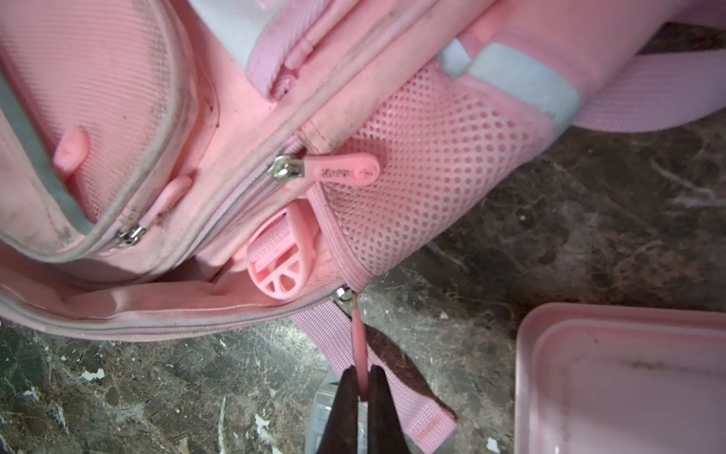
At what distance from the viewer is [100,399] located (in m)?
0.229

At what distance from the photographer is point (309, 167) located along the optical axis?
83 millimetres

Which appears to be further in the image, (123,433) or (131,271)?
(123,433)

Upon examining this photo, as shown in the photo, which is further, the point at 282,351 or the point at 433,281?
the point at 282,351

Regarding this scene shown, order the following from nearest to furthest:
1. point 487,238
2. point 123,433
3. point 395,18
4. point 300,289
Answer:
point 395,18 < point 300,289 < point 487,238 < point 123,433

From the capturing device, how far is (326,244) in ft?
0.318

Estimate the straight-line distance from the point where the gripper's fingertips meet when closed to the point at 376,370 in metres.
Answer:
0.010

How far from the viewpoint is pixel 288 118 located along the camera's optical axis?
83 millimetres

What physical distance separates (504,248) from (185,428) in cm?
26.1

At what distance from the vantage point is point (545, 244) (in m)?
0.126

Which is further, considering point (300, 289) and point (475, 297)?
point (475, 297)

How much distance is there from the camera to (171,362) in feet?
0.661

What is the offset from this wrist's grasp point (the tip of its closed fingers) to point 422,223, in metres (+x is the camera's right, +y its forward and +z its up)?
(0.021, -0.012, 0.054)

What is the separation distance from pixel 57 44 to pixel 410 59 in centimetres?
15.2

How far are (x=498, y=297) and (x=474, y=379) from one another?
4.4 cm

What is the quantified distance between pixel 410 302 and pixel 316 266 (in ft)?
0.226

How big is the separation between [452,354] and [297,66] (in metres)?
0.144

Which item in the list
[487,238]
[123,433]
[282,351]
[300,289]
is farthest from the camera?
[123,433]

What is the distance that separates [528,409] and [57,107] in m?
0.240

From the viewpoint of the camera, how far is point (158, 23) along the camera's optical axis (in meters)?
0.090

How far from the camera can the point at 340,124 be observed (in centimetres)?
8.3

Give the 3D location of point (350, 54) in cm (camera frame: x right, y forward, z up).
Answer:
(-0.3, 7.6, 5.1)

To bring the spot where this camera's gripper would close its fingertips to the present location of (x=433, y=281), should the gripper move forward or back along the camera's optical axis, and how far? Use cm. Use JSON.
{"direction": "forward", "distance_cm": 4.7}

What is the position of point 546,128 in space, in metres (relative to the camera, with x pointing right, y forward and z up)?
(0.052, 0.071, 0.028)

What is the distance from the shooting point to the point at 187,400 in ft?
0.650

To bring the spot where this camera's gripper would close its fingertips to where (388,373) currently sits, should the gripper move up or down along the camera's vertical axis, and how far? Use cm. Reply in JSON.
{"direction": "down", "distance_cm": 2.5}

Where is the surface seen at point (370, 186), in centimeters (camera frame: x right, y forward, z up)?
(0.4, 8.7, 1.6)
